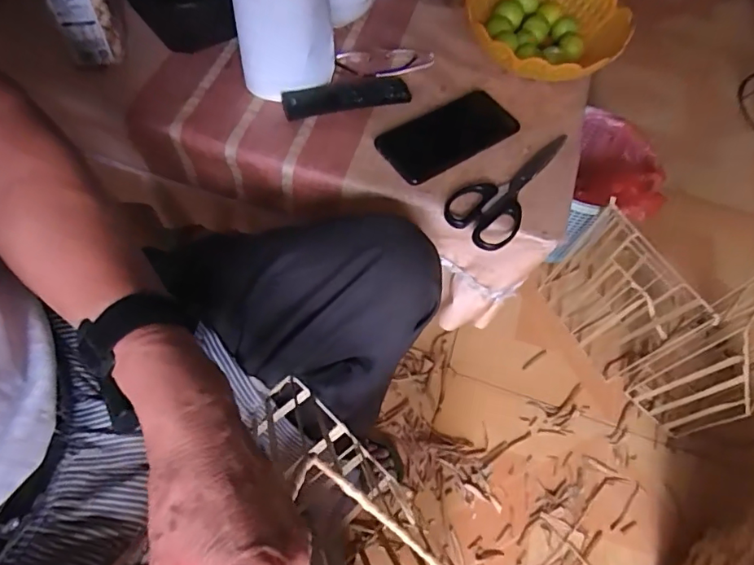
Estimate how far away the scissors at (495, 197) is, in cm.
55.7
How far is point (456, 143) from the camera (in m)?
0.573
